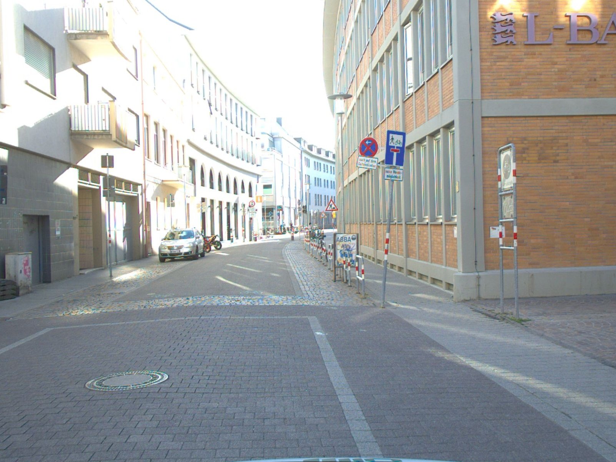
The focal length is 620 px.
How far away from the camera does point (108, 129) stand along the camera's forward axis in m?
20.4

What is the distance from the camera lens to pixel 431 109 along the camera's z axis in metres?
14.5

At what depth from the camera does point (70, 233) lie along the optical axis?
20377 millimetres

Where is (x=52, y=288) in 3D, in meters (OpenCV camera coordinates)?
(-7.09, 1.52, 17.42)

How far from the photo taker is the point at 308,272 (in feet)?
64.4

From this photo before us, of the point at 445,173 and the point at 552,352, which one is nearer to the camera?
the point at 552,352

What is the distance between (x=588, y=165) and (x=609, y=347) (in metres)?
5.95

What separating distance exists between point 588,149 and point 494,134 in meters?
1.94

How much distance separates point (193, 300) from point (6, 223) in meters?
6.03

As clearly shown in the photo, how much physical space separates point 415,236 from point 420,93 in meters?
3.57

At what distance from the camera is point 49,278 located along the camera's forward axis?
18636 millimetres

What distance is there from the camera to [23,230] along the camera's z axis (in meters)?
16.6

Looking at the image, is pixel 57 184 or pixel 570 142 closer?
pixel 570 142

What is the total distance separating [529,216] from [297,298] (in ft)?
16.2

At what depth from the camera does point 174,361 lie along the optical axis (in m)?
6.95

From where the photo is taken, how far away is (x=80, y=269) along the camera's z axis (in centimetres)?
2135

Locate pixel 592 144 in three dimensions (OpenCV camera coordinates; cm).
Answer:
(571, -165, 1234)

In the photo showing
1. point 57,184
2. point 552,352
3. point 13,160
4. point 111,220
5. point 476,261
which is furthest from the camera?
point 111,220

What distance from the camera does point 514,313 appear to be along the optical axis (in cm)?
998

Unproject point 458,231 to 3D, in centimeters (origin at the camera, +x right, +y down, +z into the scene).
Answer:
(302, 2, 1244)

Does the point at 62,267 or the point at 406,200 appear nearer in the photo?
the point at 406,200

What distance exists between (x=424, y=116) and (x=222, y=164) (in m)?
50.4

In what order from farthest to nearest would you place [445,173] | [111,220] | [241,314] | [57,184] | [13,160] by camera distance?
[111,220] → [57,184] → [13,160] → [445,173] → [241,314]
